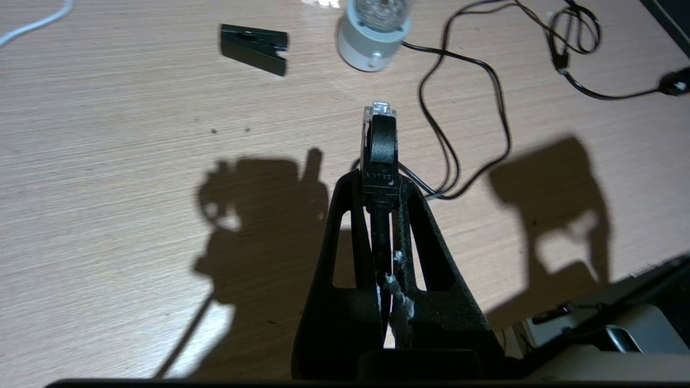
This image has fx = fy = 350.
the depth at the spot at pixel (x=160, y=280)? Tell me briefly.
About 251 mm.
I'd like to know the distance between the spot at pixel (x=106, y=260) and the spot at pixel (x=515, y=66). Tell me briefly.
Around 441 mm, point to point.
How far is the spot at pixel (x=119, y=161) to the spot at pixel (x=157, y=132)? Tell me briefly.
I'd say 36 mm.
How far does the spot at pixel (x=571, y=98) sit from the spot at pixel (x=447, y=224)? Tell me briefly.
I'd say 234 mm.
